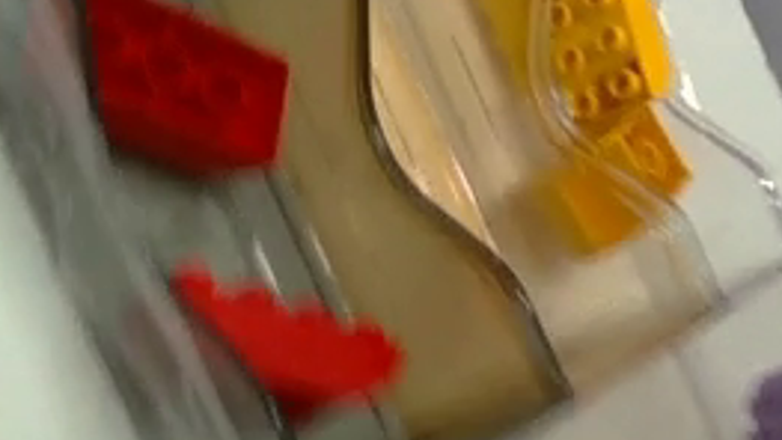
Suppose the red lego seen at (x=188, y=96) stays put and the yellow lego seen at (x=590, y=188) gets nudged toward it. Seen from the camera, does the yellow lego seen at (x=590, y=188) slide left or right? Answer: Left.
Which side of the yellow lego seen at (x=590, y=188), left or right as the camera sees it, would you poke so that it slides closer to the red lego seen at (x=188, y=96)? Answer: Right.
